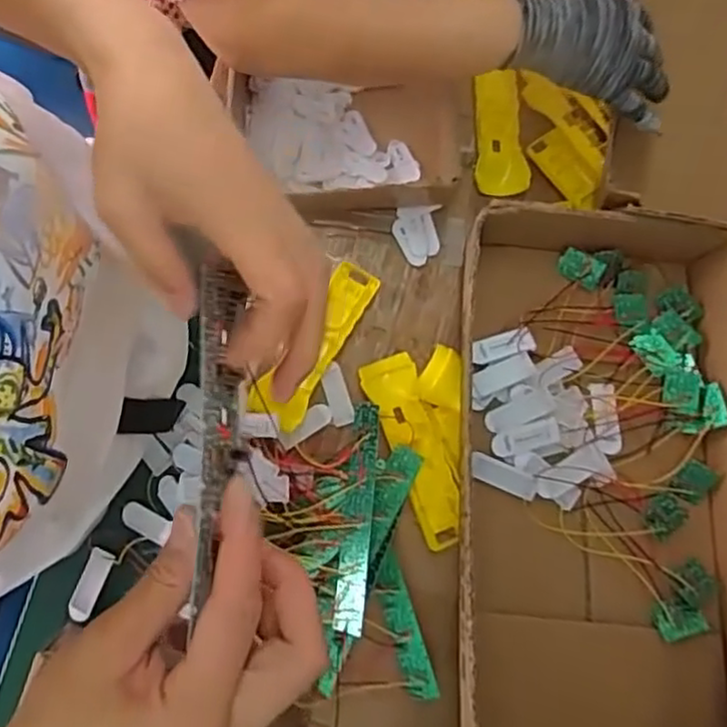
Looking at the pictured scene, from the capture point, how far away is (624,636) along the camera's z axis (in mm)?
582

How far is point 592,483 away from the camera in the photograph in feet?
1.93

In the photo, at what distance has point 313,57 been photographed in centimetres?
49.5

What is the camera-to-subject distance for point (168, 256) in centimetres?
27.3

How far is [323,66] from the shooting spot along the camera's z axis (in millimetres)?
503

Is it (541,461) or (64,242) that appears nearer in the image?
(64,242)

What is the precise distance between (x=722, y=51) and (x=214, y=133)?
0.63 metres

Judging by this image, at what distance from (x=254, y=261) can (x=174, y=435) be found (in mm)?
386

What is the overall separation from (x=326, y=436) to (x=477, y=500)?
139 mm

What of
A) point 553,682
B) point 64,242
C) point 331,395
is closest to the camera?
point 64,242

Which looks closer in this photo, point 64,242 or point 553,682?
point 64,242

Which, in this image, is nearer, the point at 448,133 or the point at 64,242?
the point at 64,242

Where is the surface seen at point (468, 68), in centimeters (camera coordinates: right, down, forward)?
(8.4, -24.0, 51.5)

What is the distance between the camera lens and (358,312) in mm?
629

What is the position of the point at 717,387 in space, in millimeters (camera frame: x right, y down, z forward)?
(281, 10, 592)

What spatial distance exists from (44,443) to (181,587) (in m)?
0.08

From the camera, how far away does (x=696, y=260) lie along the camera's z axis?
0.61 meters

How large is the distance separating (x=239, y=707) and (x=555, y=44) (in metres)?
0.48

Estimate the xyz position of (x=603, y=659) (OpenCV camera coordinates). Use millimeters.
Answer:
(173, 209, 576)

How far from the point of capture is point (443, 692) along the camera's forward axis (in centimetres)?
61.6

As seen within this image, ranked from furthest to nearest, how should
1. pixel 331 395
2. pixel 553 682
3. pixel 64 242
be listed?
1. pixel 331 395
2. pixel 553 682
3. pixel 64 242

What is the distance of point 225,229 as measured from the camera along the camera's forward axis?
0.25 m

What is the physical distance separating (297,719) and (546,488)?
0.27 m
